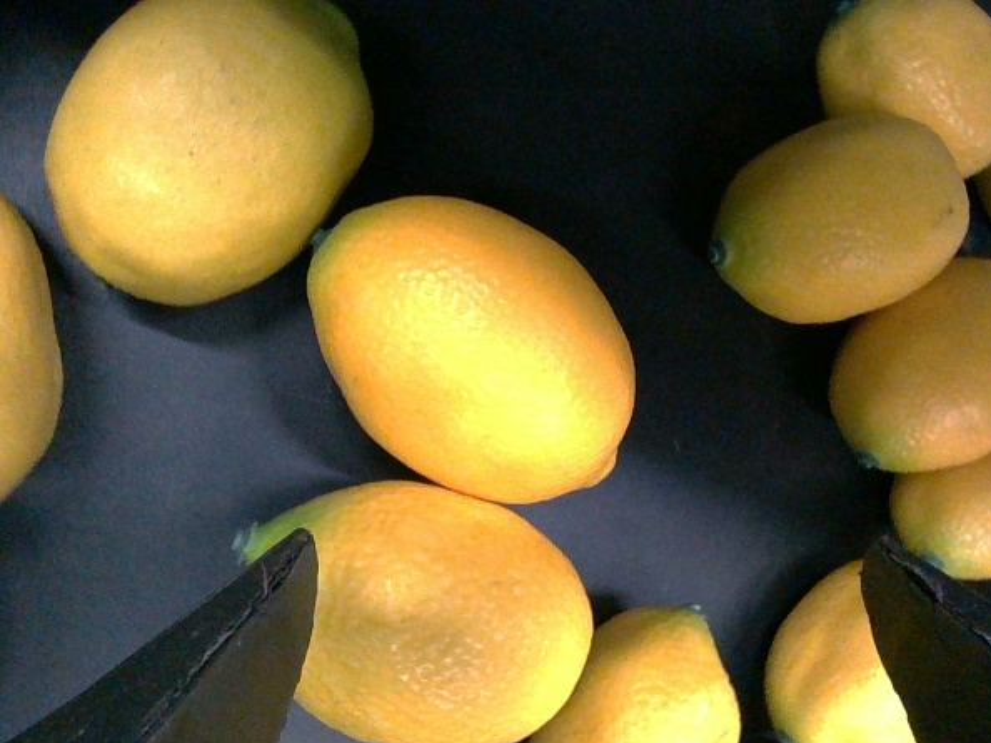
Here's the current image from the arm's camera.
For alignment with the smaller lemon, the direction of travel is right.
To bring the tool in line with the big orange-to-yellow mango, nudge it left.
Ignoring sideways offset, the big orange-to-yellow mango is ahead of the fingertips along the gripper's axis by 4.9 cm.
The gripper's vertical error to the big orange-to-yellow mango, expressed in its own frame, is 1.1 cm up.
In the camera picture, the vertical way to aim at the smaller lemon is up.
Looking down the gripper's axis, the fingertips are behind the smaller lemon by 11.5 cm.
